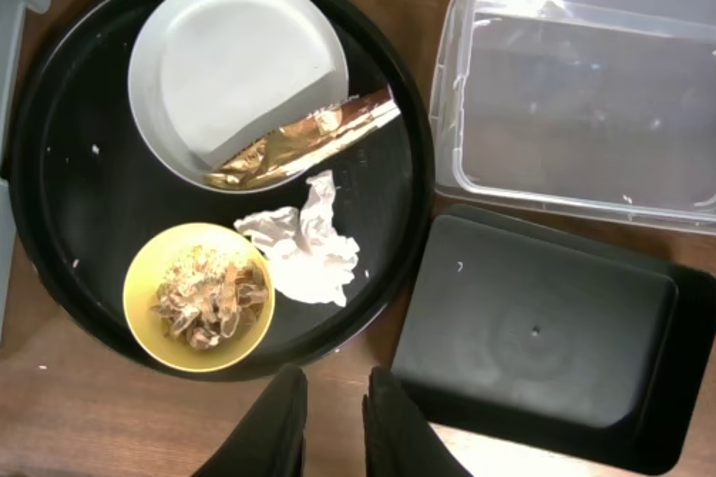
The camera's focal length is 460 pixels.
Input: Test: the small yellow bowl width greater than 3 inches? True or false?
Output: true
